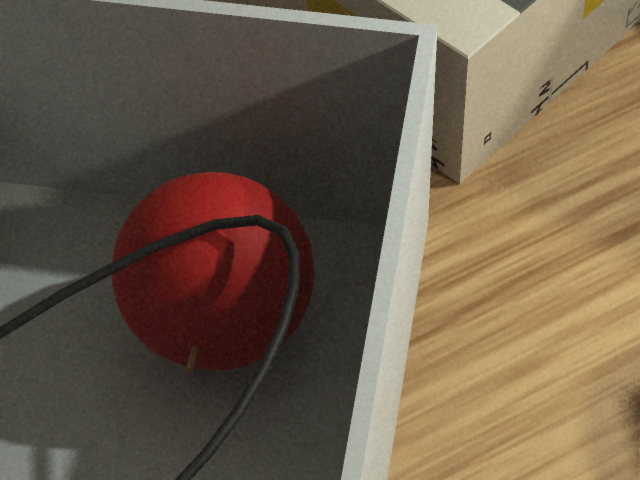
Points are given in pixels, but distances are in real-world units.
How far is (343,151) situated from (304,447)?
11.9 cm

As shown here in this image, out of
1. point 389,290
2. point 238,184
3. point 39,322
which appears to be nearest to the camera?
point 389,290

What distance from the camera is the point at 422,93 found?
2.334ft

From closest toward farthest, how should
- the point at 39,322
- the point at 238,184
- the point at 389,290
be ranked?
the point at 389,290, the point at 238,184, the point at 39,322

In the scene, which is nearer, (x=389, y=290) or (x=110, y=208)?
(x=389, y=290)

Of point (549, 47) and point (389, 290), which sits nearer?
point (389, 290)

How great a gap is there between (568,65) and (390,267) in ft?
0.745

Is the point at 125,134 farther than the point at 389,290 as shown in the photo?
Yes

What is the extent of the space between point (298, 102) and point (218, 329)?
0.098 meters

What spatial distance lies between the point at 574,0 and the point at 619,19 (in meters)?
0.056

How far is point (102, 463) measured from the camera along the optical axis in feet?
2.481

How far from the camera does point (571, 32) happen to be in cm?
84.1

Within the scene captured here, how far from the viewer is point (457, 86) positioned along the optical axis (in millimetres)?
794

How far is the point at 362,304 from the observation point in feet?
2.622

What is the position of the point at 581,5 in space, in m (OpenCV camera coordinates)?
(0.109, -0.098, 0.833)

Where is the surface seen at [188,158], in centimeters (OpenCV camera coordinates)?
(-5.3, -3.3, 80.8)

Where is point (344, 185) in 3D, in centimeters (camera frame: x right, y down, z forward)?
(1.0, -2.2, 80.5)

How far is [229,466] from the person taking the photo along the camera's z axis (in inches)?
29.71

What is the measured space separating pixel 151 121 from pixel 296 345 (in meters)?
0.106

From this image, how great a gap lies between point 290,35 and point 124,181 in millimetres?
123

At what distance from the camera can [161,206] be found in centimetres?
73.8

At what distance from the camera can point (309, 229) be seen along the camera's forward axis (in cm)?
82.3

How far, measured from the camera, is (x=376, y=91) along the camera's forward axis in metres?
0.757
